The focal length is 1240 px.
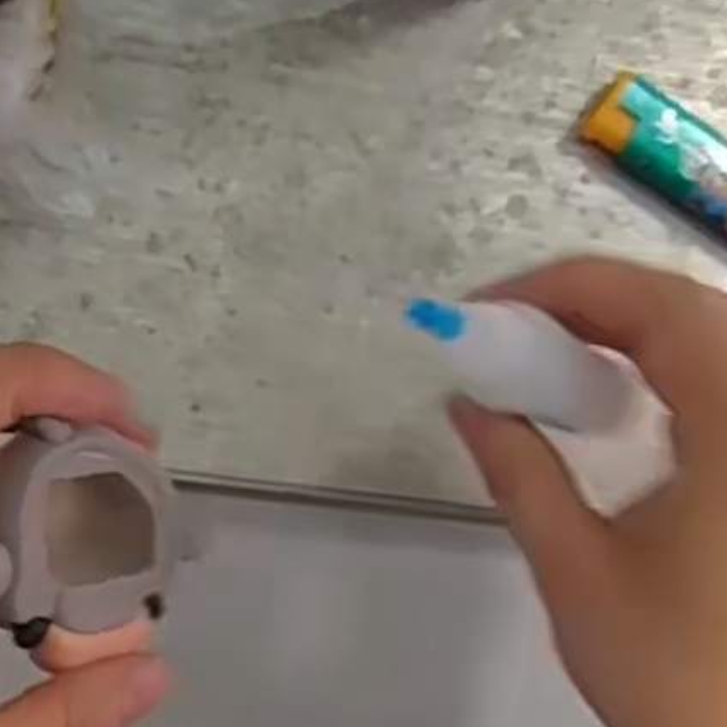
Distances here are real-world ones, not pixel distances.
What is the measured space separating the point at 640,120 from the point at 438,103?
58 millimetres

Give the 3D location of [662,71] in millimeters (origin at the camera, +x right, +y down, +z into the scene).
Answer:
(89, -87, 388)

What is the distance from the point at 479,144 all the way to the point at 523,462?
128 mm

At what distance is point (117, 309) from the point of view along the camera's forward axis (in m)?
0.344

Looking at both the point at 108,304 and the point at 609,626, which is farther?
the point at 108,304

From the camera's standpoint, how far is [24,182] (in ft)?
1.081

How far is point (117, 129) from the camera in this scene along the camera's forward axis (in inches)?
13.98

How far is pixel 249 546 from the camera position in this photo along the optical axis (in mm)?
349

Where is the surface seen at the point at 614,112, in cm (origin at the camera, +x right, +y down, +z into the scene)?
(7.2, -7.2, 37.5)

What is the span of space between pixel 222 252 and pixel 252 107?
4.3 cm

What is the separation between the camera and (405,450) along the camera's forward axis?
351 millimetres

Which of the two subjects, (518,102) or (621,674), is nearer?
(621,674)

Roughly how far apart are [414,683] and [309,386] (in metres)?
0.093

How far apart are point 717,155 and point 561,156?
4.5cm

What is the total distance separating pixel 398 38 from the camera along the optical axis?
0.373 metres

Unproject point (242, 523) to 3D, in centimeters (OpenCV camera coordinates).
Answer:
(-3.4, 4.5, 34.8)

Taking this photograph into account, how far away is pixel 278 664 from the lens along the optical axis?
350 millimetres

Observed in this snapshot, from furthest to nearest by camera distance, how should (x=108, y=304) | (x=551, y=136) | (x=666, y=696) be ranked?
1. (x=551, y=136)
2. (x=108, y=304)
3. (x=666, y=696)

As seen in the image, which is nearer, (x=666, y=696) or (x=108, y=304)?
(x=666, y=696)

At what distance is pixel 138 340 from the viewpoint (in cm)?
34.4

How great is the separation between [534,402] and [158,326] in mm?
119

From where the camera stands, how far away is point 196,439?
0.342m

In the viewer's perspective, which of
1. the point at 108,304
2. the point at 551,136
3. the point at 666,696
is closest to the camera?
the point at 666,696
